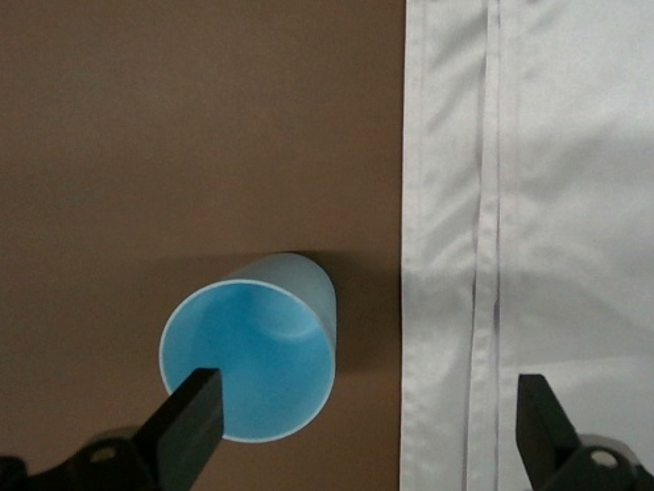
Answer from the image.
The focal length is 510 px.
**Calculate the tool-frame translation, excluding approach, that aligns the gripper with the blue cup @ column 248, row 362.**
74mm left / 35mm down

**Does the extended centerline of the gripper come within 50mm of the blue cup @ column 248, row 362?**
no

